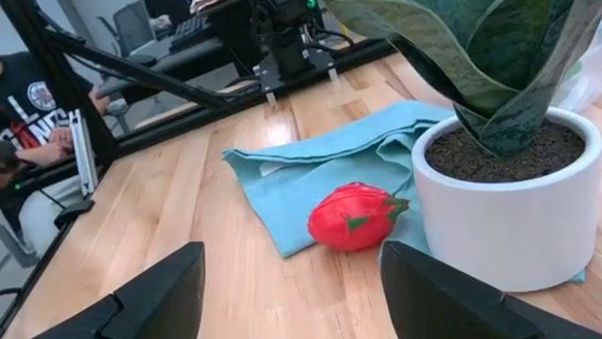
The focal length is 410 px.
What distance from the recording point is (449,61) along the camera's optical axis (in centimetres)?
19.3

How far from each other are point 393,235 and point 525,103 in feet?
0.463

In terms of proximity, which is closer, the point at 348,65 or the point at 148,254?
the point at 148,254

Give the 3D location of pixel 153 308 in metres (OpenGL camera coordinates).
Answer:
(-0.024, -0.023, -0.064)

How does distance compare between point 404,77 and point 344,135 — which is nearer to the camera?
point 344,135

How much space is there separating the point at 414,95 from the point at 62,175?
0.632m

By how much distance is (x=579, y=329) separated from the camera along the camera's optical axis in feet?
0.219

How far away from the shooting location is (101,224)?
522 millimetres

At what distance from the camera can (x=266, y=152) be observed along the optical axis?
0.474 metres

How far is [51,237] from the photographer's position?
0.541 metres

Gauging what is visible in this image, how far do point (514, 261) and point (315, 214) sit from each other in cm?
13.4

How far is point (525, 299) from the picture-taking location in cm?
24.7

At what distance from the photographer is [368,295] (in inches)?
11.14

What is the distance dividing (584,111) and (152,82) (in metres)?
0.592

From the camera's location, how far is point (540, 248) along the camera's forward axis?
229 millimetres

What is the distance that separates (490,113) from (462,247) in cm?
7.9

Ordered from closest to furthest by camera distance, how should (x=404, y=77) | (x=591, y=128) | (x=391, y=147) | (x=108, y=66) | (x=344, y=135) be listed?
(x=591, y=128)
(x=391, y=147)
(x=344, y=135)
(x=404, y=77)
(x=108, y=66)

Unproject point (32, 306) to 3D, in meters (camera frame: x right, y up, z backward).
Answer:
(-0.289, -0.148, -0.406)

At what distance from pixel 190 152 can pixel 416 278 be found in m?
0.576

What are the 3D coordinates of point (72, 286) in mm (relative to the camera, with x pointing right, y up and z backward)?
(-247, -126, -414)

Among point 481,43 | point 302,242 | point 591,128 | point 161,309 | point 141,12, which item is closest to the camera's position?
point 161,309

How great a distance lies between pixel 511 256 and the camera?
0.768 ft
